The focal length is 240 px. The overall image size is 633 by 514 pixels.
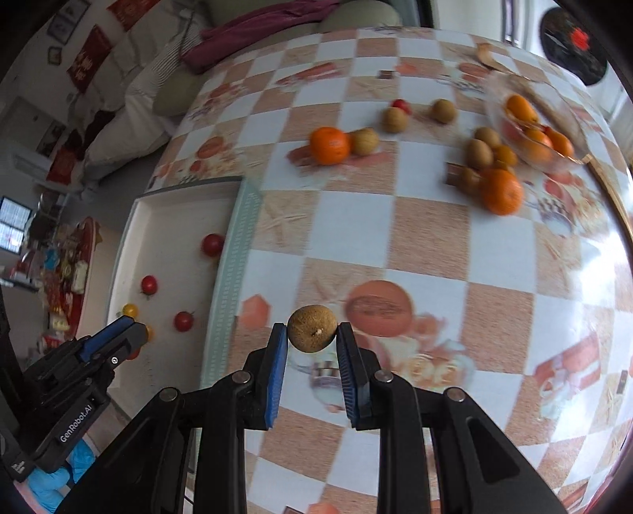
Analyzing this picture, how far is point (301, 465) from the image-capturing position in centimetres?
16.0

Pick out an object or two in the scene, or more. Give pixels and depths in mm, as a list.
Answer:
- checkered table [435, 245]: 169 mm

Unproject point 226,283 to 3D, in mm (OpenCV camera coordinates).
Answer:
(-69, 11, 193)

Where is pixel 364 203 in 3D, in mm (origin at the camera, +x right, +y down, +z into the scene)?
(46, -56, 197)

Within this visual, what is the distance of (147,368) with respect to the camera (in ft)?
0.77

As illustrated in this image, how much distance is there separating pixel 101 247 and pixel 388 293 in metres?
1.38

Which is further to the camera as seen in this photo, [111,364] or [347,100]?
[347,100]

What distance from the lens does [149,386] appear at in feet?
0.74

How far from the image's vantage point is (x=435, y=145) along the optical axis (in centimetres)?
18.6

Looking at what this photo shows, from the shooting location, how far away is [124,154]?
118.2 cm

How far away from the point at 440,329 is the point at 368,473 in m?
0.13

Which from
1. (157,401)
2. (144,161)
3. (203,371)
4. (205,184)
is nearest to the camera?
(157,401)

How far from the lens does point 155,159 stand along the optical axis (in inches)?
55.09

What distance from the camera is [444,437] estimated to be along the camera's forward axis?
5.2 cm

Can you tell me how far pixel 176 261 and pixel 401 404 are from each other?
268 mm

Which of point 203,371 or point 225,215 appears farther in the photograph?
point 225,215

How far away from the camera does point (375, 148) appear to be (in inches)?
7.67

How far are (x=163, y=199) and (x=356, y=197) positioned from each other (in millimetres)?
249
